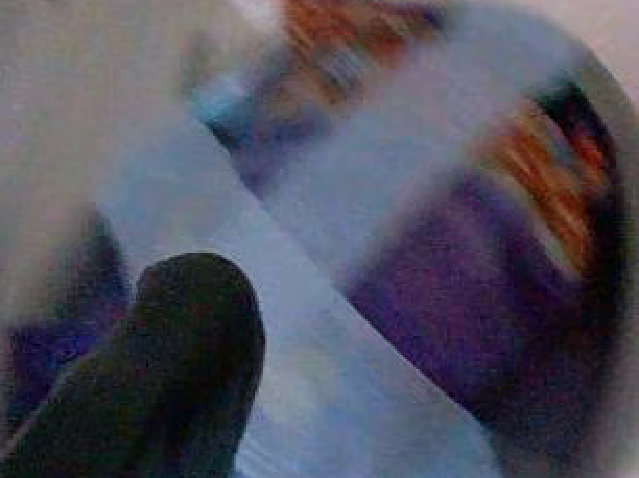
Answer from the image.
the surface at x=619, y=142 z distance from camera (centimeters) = 14.4
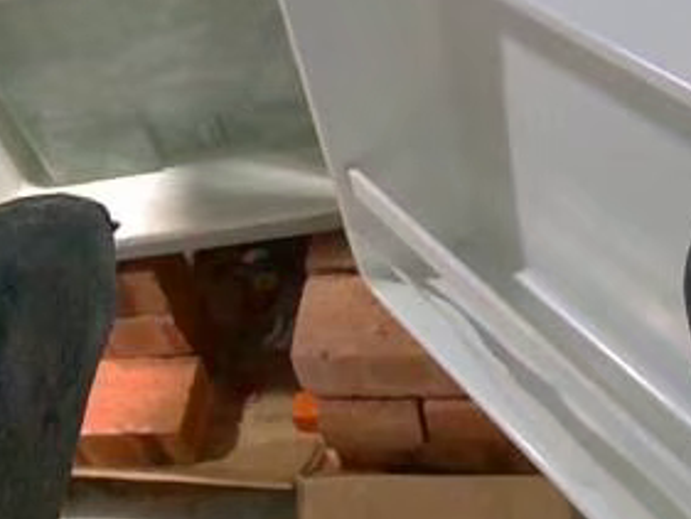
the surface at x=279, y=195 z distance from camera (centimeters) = 89.0
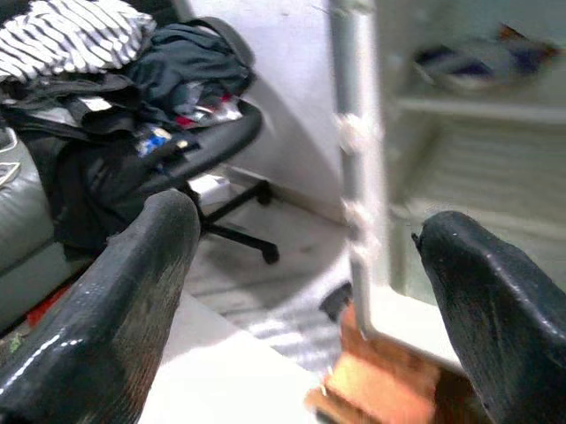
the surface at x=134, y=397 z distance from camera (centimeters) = 6.8
